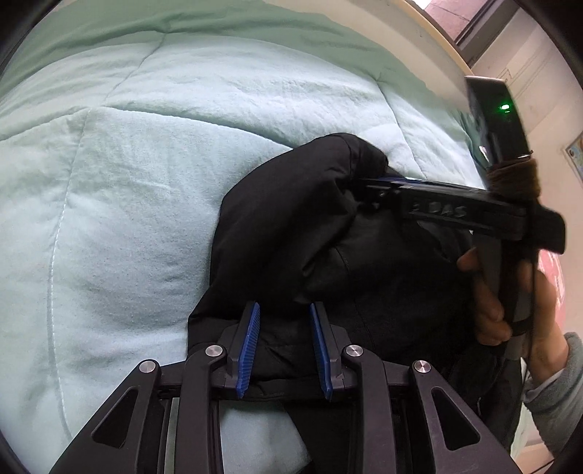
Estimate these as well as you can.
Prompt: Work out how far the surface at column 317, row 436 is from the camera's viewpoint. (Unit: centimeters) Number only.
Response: 9.7

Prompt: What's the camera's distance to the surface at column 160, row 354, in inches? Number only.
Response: 3.8

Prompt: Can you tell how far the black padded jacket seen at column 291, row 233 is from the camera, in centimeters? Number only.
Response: 11.3

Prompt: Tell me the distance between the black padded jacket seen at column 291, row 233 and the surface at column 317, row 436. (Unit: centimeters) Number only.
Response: 12.2

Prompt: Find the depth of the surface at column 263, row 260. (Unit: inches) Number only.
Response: 4.3

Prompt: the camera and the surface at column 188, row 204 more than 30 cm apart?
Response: No.

